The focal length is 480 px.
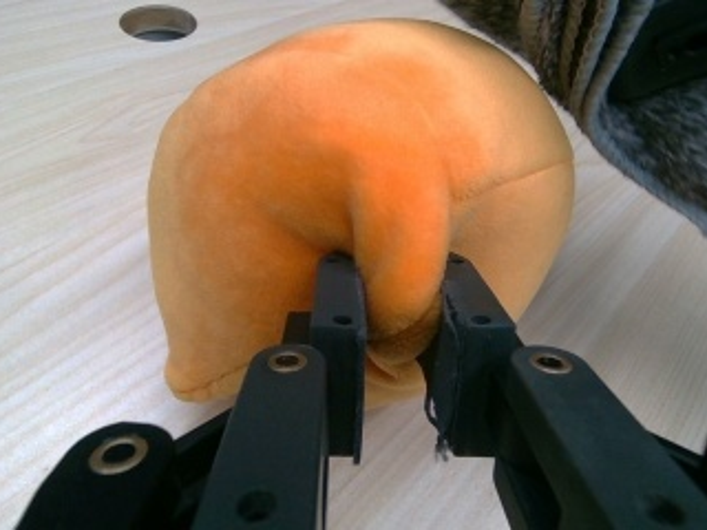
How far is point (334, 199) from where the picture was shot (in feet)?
0.29

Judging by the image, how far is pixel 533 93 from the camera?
11.8 centimetres

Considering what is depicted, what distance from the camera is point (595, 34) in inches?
5.10

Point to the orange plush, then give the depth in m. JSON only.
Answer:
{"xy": [367, 188], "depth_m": 0.085}

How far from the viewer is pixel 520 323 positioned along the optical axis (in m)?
0.21

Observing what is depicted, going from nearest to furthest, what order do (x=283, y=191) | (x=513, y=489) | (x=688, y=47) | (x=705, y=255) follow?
(x=513, y=489)
(x=283, y=191)
(x=688, y=47)
(x=705, y=255)

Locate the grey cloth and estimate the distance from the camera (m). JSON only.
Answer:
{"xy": [677, 142], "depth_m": 0.134}

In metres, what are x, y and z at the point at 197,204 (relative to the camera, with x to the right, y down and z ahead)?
(-0.032, -0.012, 0.097)

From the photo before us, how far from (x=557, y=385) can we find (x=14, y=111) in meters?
0.29

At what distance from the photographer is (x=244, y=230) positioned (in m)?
0.10

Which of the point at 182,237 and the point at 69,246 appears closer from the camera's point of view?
the point at 182,237

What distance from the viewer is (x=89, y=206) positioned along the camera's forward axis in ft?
0.71

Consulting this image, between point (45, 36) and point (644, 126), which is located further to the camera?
point (45, 36)

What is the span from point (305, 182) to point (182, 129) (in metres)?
0.03

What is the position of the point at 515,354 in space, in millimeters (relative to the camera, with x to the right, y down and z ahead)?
(24, 13, 71)

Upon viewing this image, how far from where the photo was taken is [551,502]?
0.209 ft

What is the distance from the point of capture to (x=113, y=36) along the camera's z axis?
12.01 inches

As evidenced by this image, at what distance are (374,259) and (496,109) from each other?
0.05m

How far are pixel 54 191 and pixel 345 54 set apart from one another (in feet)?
0.60
